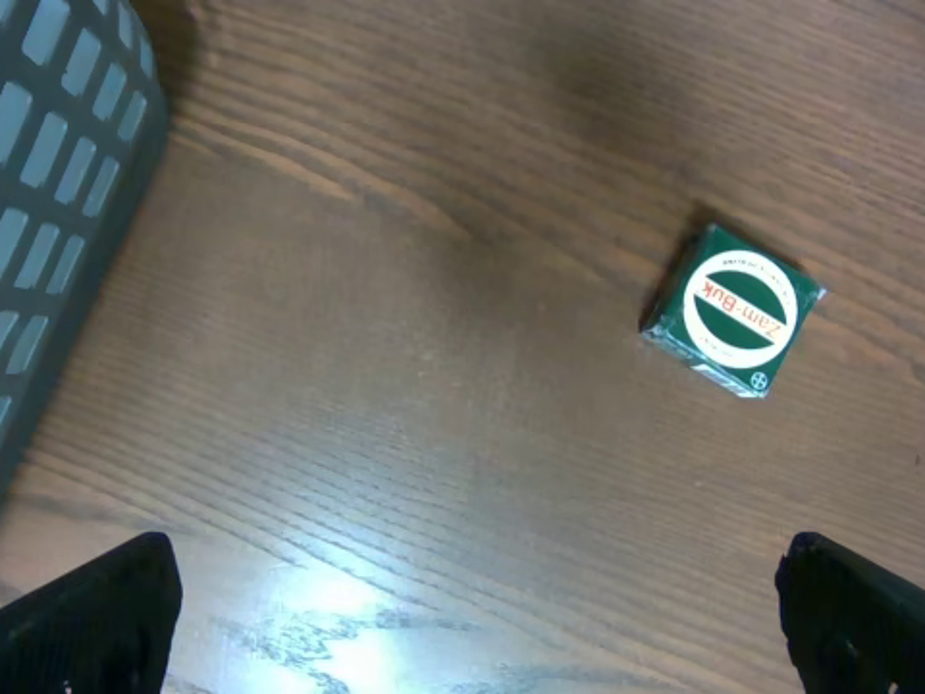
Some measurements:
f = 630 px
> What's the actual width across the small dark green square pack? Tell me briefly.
Around 64 mm, I'd say.
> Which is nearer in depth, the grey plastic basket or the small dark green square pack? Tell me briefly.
The grey plastic basket sits closer.
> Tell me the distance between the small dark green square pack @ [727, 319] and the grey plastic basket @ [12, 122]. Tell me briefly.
Around 293 mm, point to point.
